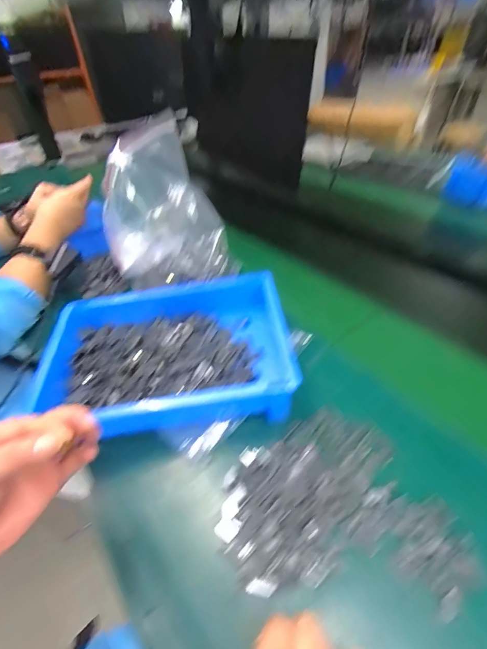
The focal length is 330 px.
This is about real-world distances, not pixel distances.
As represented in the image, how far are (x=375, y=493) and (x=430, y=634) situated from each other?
0.329ft

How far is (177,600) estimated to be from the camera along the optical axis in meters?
0.280

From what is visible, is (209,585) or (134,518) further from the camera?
(134,518)

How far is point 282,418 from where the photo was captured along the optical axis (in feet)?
1.267

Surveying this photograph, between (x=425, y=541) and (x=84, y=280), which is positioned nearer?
(x=425, y=541)

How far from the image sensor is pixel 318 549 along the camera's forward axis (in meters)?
0.290

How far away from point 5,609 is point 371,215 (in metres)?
1.059

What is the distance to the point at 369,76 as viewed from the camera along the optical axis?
2291 mm

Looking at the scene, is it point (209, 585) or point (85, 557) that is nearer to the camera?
point (209, 585)

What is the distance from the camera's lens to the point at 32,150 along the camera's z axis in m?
1.361

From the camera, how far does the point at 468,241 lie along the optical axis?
0.733 metres

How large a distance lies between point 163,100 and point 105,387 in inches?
65.55

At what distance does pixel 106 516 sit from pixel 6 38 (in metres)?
1.487

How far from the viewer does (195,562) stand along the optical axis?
29.8 centimetres

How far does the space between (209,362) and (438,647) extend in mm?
331

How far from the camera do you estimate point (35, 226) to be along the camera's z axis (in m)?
0.638

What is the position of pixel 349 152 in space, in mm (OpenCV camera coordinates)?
(352, -571, 1102)

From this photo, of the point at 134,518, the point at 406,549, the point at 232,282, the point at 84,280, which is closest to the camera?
the point at 406,549

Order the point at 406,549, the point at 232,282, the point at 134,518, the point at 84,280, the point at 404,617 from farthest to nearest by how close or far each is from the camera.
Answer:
1. the point at 84,280
2. the point at 232,282
3. the point at 134,518
4. the point at 406,549
5. the point at 404,617

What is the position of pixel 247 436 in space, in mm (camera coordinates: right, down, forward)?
(4, 130, 380)

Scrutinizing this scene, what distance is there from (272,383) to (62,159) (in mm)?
1319

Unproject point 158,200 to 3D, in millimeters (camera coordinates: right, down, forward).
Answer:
(-136, -196, 524)

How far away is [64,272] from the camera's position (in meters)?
0.591
